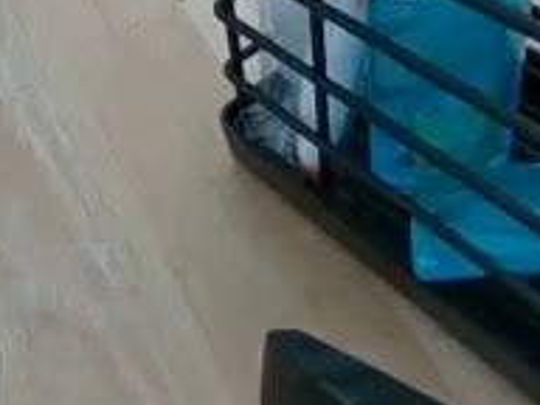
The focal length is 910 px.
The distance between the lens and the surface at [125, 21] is 343 mm.
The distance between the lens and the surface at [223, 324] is 252 mm.
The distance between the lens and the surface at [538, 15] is 319 mm.
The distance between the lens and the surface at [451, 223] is 227 mm.
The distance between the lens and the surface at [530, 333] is 229 mm.
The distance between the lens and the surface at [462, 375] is 238 mm.
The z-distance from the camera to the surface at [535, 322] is 229 mm.
